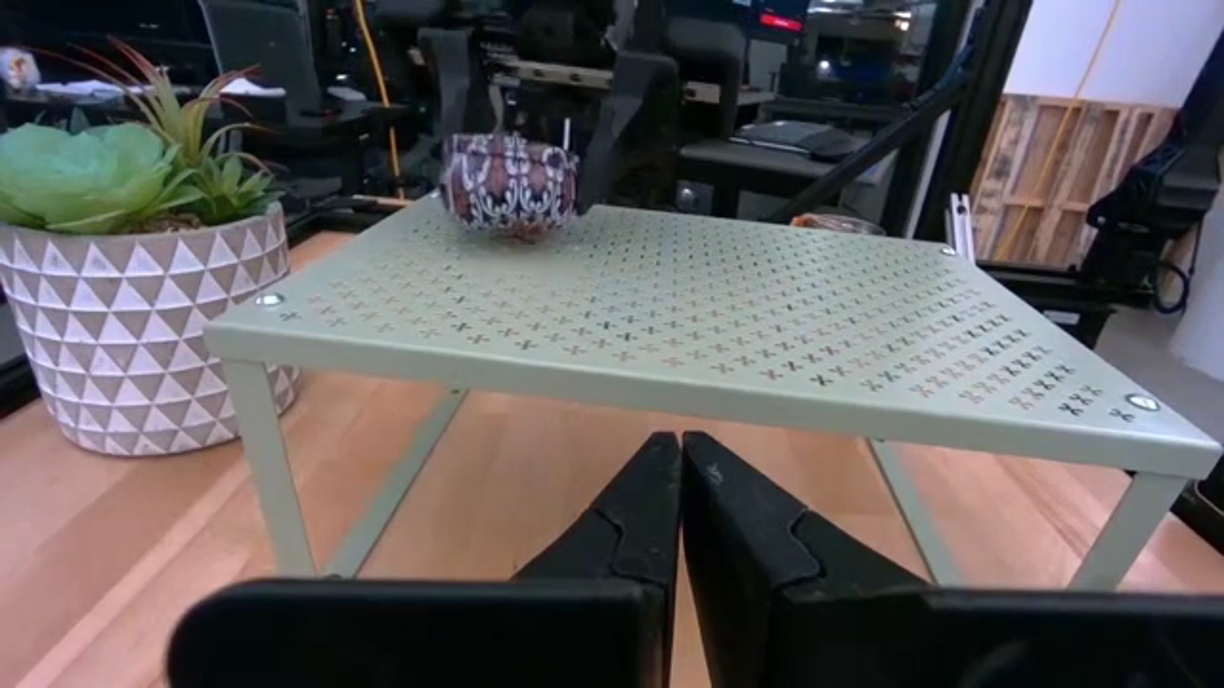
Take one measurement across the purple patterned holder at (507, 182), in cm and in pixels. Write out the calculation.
True size ≈ 5.5 cm
Opposite edges: (442, 179), (574, 192)
Size in pixels = √((574 - 442)² + (192 - 179)²) = 133 px
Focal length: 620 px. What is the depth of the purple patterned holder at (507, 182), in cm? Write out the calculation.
Depth = focal length × true size / size in pixels = 620 × 5.5 / 133 = 25.6 cm
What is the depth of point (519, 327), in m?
0.205
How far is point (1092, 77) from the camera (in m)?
2.367
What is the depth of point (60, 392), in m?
0.317
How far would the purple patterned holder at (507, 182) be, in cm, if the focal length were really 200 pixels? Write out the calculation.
Depth = focal length × true size / size in pixels = 200 × 5.5 / 133 = 8.3 cm
